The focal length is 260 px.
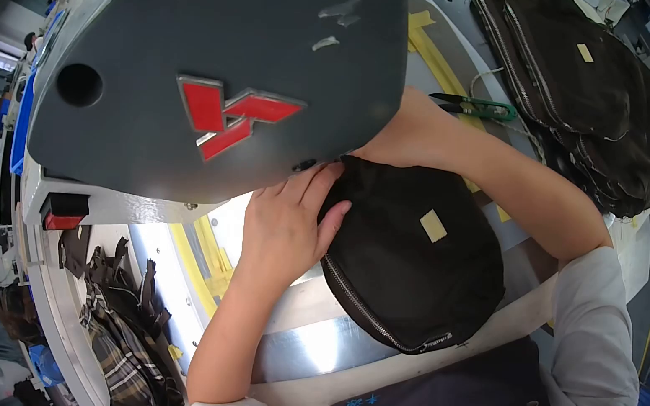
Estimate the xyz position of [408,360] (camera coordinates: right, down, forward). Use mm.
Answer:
(99, 187, 254)

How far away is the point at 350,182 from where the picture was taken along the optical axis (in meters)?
0.261

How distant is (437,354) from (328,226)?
0.208 m

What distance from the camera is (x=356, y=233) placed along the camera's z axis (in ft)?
0.851

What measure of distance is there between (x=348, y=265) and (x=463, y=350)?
0.186 metres

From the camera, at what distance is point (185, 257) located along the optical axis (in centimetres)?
30.6

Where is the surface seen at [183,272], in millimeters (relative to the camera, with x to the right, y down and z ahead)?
(-194, 96, 306)

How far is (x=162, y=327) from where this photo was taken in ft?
1.033

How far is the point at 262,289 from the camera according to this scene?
0.224 metres

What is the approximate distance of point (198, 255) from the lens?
11.83 inches

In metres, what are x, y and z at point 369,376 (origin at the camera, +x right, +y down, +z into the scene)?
(0.054, 0.214, 0.261)

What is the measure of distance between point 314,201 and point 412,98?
0.121 meters

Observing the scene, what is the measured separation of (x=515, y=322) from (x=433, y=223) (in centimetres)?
18.4

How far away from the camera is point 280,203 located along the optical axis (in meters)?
0.224

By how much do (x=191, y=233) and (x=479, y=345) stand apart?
0.396 metres

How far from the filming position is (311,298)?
0.274 metres

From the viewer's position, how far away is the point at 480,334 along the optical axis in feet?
0.793
